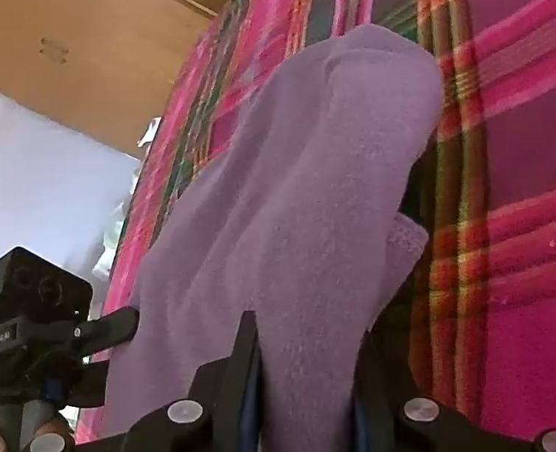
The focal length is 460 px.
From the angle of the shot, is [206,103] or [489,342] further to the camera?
[206,103]

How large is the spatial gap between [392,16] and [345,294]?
172 millimetres

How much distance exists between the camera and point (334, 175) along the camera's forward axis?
11.1 cm

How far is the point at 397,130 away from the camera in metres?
0.12

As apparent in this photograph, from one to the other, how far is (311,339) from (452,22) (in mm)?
144

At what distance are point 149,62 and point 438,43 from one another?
1235mm

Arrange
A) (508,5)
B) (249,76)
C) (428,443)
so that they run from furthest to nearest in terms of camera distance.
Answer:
(249,76) > (508,5) > (428,443)

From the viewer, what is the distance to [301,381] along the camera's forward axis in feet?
0.30

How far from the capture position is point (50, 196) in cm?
151.8

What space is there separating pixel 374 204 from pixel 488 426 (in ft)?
0.20

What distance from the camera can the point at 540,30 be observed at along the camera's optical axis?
4.78 inches

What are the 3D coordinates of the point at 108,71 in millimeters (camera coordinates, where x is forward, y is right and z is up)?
(1298, -536, 475)

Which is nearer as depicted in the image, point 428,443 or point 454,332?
point 428,443

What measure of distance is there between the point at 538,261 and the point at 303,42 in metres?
0.26

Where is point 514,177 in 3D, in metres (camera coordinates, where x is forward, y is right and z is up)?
(0.116, 0.067, 0.013)

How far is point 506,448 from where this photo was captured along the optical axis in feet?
0.23

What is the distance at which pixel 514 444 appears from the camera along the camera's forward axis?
6.9cm

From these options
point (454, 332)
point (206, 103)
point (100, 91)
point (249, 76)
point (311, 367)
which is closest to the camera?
point (311, 367)

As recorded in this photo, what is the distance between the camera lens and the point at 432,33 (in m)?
0.17

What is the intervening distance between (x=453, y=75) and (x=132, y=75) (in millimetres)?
1327

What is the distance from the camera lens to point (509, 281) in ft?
0.35

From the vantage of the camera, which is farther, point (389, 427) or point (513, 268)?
point (513, 268)

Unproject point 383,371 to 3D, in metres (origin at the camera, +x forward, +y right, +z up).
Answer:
(0.094, 0.023, -0.032)
